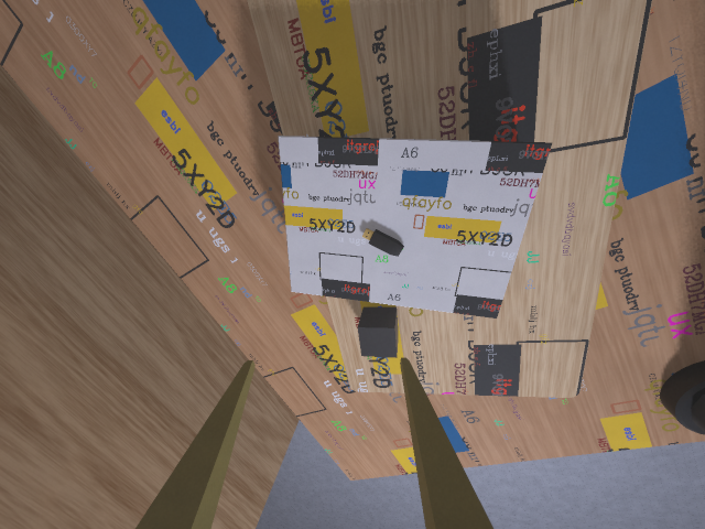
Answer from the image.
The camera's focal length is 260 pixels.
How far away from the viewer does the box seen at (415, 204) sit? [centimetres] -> 19.7 centimeters
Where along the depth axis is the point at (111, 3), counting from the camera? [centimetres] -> 23.6 centimeters
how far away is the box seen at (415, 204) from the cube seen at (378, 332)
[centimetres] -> 14.3 centimeters
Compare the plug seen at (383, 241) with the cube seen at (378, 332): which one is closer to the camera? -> the plug
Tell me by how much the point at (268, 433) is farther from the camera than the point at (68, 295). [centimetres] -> 20.0 centimeters
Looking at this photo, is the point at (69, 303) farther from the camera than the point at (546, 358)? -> yes
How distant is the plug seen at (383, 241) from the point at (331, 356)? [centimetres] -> 21.7 centimeters
